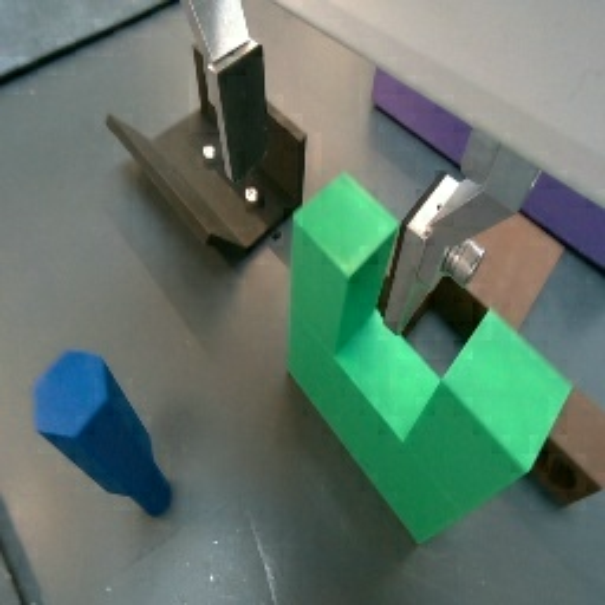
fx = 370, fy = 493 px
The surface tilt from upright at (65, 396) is 89 deg.
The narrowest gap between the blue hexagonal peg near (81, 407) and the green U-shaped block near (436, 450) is 7.3cm.
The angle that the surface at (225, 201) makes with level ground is 0 deg.
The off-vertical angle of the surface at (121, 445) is 1 deg.
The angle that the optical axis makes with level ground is 56 deg.
